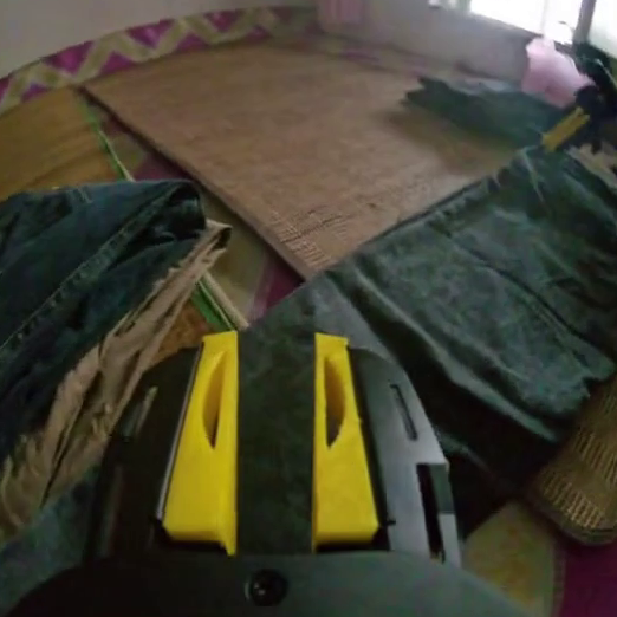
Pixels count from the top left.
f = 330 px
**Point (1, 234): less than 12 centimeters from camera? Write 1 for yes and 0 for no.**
0

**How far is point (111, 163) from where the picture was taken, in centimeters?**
55.3 centimeters

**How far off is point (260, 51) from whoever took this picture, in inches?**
52.9 inches

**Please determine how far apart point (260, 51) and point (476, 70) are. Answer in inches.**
43.5 inches

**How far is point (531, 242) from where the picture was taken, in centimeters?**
46.8 centimeters

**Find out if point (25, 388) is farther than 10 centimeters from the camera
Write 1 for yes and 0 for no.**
1

